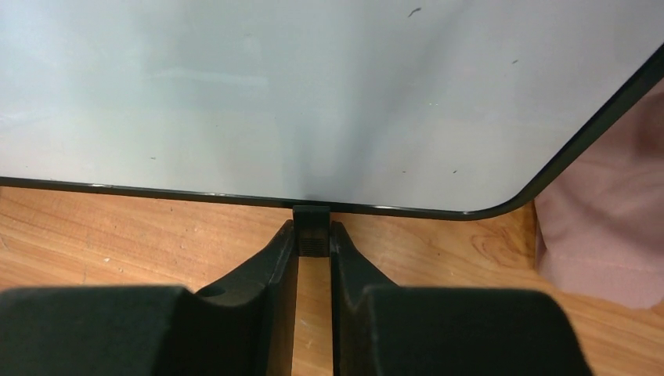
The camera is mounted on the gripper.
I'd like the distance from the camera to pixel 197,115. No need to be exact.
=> 9 centimeters
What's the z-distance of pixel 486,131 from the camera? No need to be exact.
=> 9 centimeters
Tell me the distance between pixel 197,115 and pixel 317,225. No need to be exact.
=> 6 centimeters
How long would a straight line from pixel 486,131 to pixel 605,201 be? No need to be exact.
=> 9 centimeters
